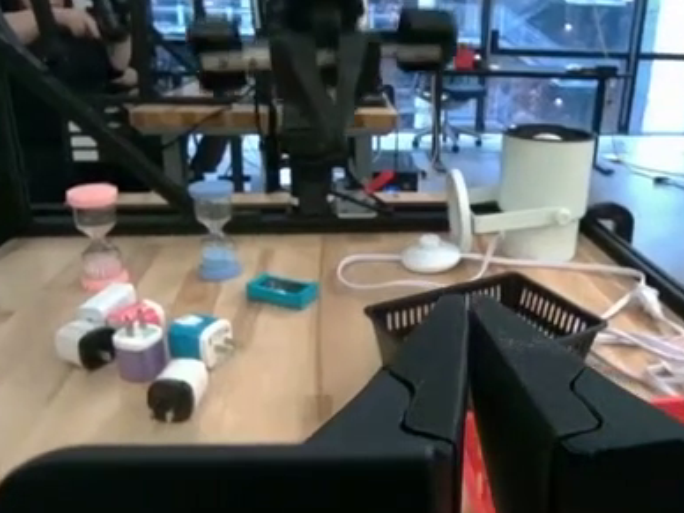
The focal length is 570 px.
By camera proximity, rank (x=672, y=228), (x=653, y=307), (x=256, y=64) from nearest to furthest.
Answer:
1. (x=256, y=64)
2. (x=653, y=307)
3. (x=672, y=228)

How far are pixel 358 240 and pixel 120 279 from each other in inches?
10.63

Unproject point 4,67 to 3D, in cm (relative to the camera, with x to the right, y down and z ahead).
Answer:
(-37.1, -21.1, 68.2)

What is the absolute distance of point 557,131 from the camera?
25.27 inches

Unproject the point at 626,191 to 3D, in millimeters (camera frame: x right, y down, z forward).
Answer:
(1934, -441, 3660)

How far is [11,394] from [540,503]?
47.2 centimetres

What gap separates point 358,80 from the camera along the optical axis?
390 millimetres

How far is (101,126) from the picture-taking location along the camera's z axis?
701 mm

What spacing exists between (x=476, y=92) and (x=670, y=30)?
1724mm

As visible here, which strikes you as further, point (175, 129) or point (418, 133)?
point (418, 133)

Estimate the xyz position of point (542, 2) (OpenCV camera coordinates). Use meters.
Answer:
(1.576, -2.006, 4.263)

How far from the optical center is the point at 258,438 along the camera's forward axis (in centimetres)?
39.8

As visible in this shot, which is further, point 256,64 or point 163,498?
point 256,64

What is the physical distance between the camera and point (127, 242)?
0.732 m

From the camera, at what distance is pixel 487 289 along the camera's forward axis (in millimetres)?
490

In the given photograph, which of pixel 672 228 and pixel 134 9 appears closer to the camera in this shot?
pixel 134 9

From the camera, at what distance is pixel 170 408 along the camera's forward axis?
1.349ft

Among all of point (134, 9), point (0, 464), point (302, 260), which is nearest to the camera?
point (0, 464)

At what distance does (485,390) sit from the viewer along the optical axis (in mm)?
88

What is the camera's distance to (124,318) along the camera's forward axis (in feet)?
1.597

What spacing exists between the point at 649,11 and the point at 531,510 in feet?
17.194

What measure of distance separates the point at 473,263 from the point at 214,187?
11.57 inches

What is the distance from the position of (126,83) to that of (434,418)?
2.064 m
